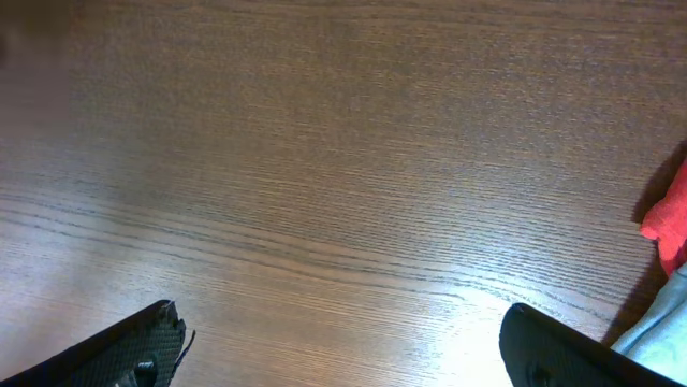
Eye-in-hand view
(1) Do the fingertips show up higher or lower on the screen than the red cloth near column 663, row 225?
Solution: lower
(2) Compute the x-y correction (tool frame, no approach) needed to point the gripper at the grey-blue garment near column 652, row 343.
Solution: right by 0.190 m, then down by 0.101 m
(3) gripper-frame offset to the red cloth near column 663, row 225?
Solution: right by 0.180 m, then down by 0.025 m, then forward by 0.097 m
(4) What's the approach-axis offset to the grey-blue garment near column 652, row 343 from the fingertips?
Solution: 0.084 m
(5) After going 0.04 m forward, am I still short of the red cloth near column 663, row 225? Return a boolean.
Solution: true
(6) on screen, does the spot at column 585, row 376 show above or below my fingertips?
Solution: below
